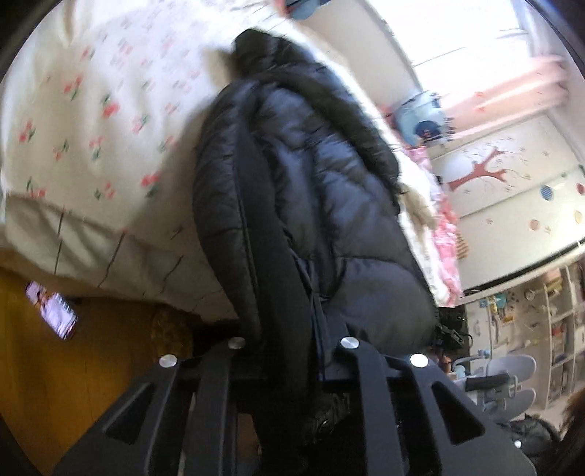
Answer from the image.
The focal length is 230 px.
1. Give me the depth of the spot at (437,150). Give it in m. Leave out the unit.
1.433
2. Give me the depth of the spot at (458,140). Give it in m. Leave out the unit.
1.255
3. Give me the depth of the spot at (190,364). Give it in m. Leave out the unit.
0.071
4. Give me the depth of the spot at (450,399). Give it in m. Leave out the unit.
0.044
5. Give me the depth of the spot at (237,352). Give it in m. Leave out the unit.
0.077
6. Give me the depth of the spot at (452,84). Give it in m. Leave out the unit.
0.858
